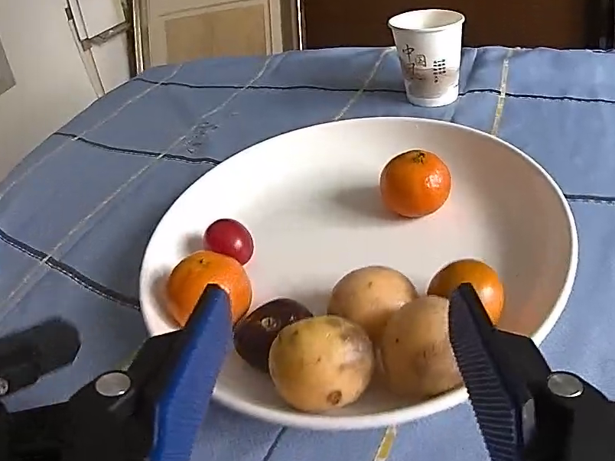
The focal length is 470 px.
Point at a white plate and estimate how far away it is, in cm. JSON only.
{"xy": [302, 189], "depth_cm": 35.3}
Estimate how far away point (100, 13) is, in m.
1.41
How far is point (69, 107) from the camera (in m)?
1.36
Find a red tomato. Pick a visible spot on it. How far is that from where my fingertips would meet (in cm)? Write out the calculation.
Where the fingertips would meet: pixel (346, 303), depth ≈ 12.9 cm
Red tomato: pixel (226, 238), depth ≈ 28.0 cm
Forward = object depth − fingertip depth = 28.0 − 12.9 = 15.1 cm
Right of the fingertips ≈ -7.2 cm
Down from the fingertips ≈ 0.3 cm
Straight-line distance = √(forward² + right² + down²) = √(15.1² + (-7.2)² + 0.3²) = 16.7 cm
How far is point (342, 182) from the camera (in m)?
0.35
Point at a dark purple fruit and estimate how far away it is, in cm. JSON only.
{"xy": [255, 330], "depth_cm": 22.2}
